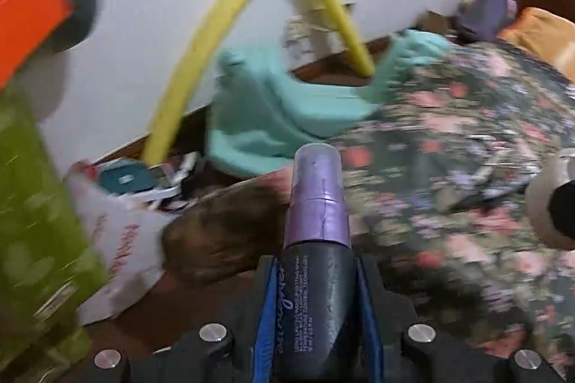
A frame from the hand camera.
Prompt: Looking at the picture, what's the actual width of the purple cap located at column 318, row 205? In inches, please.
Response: ~0.7 inches.

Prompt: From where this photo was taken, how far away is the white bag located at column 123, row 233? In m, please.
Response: ~0.581 metres.

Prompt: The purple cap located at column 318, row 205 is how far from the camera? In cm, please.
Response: ~11.8 centimetres.

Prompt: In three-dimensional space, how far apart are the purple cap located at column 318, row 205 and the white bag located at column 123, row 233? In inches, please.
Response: ~23.4 inches.

